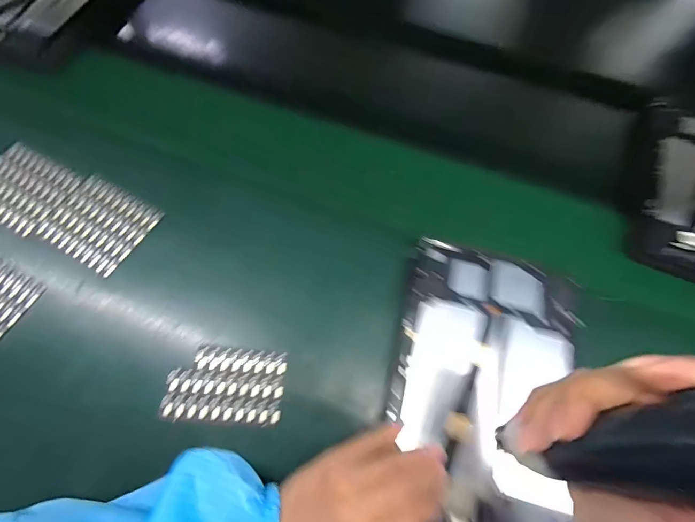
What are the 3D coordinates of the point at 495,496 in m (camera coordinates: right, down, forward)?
(0.113, 0.180, 0.270)

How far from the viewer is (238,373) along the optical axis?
31.6 centimetres

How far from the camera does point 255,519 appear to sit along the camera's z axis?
0.761 ft

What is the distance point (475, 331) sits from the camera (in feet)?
1.032

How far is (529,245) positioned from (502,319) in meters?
0.200

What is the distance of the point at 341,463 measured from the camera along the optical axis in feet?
0.806

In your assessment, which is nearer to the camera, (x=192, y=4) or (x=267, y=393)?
(x=267, y=393)

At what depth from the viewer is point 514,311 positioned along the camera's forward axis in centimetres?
32.4

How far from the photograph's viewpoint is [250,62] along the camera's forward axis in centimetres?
87.6

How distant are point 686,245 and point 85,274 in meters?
0.617

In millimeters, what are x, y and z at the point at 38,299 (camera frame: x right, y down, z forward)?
(-295, 37, 337)

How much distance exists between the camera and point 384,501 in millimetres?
232

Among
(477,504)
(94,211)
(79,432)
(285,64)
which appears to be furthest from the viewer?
(285,64)

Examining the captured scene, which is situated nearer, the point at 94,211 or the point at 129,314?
the point at 129,314

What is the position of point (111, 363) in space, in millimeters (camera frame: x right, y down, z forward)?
(-209, 91, 313)

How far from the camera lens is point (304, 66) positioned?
952mm

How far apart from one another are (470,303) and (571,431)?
175mm

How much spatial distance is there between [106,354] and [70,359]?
30 mm

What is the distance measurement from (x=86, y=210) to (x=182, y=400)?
234mm

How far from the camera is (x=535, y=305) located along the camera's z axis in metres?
0.323

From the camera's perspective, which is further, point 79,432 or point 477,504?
point 79,432

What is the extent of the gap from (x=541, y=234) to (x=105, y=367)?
1.681 feet

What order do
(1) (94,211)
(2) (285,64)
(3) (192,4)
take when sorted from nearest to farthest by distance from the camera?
(1) (94,211), (3) (192,4), (2) (285,64)
